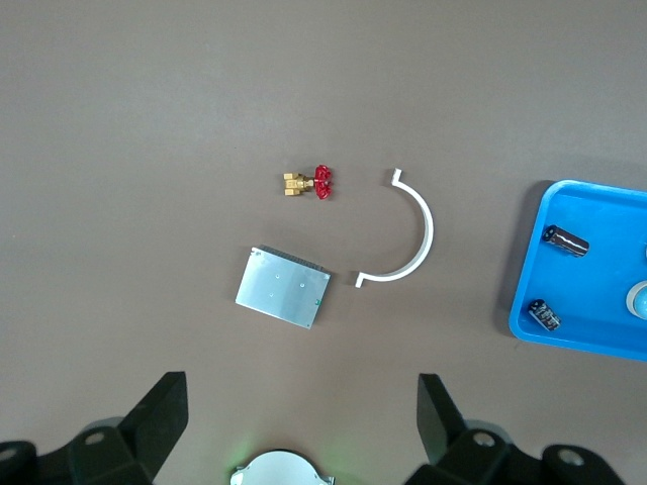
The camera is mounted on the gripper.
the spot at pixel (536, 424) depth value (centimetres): 70
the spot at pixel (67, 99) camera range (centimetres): 62
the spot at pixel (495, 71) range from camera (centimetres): 59
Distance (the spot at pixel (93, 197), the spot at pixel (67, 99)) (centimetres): 16
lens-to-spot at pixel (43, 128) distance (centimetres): 63
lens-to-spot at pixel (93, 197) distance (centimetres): 65
